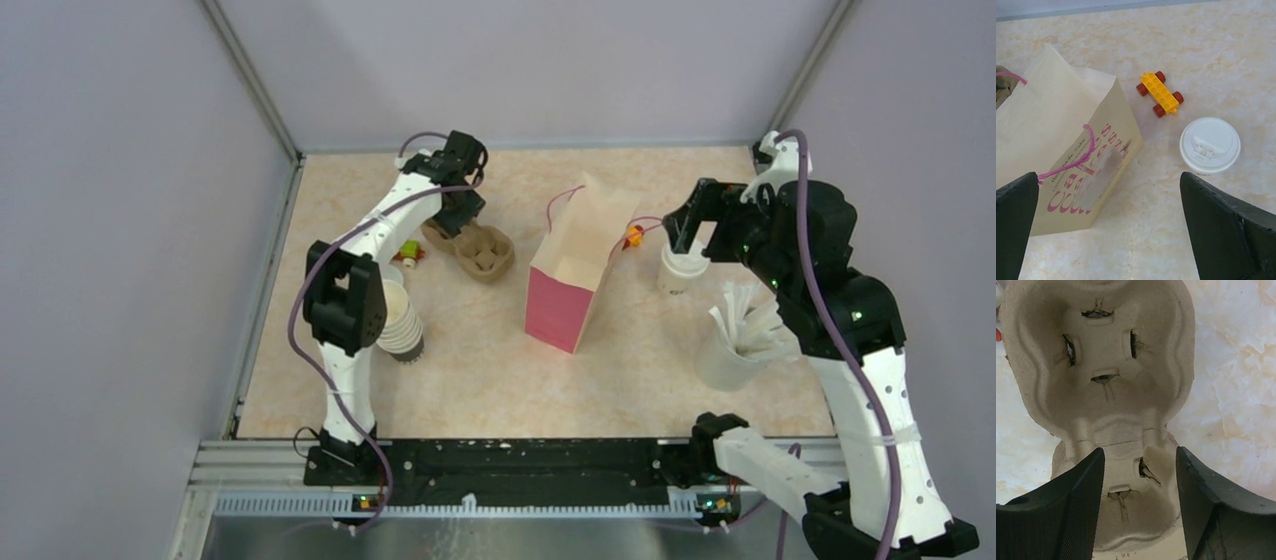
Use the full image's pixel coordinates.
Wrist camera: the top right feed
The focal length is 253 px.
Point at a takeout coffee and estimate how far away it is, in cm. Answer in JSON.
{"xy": [1211, 146], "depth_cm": 38.0}
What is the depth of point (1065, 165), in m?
0.29
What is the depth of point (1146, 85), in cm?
53.7
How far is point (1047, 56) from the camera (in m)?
0.30
